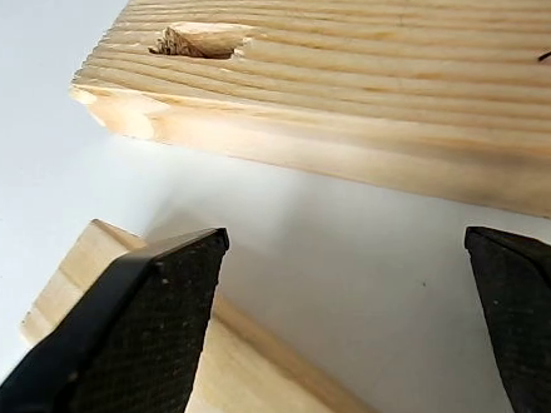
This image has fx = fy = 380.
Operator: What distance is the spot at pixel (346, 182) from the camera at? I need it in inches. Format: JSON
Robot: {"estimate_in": 4.6}
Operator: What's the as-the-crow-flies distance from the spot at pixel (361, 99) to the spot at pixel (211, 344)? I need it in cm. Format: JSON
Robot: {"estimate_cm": 7.4}
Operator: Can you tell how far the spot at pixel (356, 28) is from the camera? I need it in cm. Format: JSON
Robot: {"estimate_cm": 10.8}
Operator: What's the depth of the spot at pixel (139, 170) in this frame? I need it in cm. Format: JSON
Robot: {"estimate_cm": 15.8}
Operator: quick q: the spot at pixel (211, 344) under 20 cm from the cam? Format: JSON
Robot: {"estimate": true}
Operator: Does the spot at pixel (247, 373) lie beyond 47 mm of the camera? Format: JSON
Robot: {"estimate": true}
